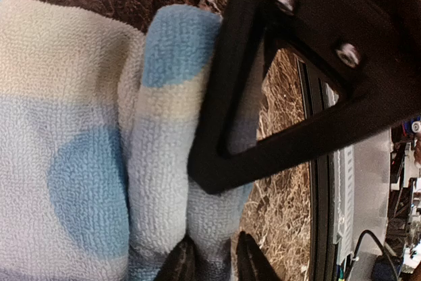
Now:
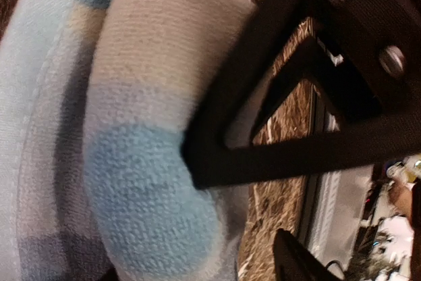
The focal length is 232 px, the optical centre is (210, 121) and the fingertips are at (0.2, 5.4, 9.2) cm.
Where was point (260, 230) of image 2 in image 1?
[267, 208]
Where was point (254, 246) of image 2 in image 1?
[265, 227]
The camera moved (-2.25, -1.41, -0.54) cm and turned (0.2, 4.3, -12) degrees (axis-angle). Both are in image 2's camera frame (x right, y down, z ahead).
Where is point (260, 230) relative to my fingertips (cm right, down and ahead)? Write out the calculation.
In image 1: (267, 208)
Lens distortion: large, but it has little effect on this depth
With the camera's turn undone = (267, 208) rotated by (-0.2, -4.3, 12) degrees = (230, 216)
Parallax in x = 230 - 260 = -30 px
Pixels from centre = 230 - 210 = 20 px
Depth = (focal length * move right - pixels from centre * move ahead) / parallax = (232 * (-2.25) - 20 * (-0.54)) / (-30) = (-522 - (-10.8)) / (-30) = -511.2 / (-30) = 17.0 cm
Right of the camera ≈ 4.0 cm
Down from the camera ≈ 8.7 cm
From the fingertips = (right, down, depth) - fingertips = (4.0, 8.7, 17.0) - (0.2, 5.4, 9.2) = (3.8, 3.3, 7.8) cm
Between the fingers? no
